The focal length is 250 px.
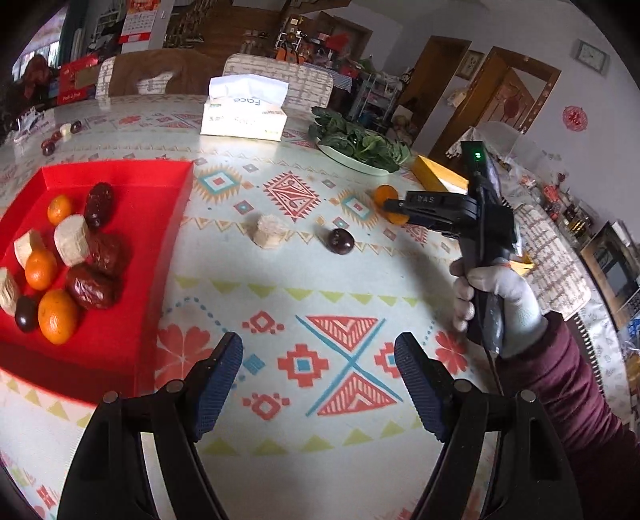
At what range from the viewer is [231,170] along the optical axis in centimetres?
28.4

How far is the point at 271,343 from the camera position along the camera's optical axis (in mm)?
168

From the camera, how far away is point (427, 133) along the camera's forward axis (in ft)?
8.46

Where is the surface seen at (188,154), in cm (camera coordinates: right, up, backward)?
(-18.2, 16.0, -27.9)

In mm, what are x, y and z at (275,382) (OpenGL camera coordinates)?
(-29, -75, -151)

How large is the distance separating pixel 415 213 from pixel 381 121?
3858 mm

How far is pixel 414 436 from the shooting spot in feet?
0.50

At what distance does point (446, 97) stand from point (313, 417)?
3.39 meters

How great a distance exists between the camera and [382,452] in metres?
0.14

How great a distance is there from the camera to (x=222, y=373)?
86 millimetres

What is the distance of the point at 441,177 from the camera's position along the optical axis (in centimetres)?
56.1

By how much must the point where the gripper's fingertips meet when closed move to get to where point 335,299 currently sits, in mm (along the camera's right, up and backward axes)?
(14, 9, -83)

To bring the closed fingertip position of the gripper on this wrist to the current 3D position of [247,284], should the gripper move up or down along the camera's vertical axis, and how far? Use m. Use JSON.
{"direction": "up", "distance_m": 0.023}

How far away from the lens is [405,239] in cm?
31.8

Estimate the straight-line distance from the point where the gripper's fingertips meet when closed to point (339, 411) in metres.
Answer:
0.07

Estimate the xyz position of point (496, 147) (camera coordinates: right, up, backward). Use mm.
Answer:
(1200, 826, -1192)

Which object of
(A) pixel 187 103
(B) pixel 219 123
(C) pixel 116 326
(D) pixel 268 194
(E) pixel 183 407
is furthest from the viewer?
(A) pixel 187 103

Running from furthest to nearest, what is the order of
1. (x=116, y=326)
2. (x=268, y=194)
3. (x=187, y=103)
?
1. (x=187, y=103)
2. (x=268, y=194)
3. (x=116, y=326)

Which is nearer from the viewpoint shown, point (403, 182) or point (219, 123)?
point (219, 123)

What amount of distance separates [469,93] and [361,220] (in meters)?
2.93

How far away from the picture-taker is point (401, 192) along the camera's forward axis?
419mm

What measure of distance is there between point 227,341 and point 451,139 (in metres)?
3.02

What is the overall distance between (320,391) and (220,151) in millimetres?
331

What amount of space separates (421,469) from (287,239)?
24.2 centimetres

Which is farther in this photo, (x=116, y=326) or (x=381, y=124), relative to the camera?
(x=381, y=124)

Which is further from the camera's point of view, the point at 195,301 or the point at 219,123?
the point at 219,123

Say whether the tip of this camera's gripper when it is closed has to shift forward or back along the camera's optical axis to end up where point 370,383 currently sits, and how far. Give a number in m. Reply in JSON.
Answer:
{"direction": "forward", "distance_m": 0.042}
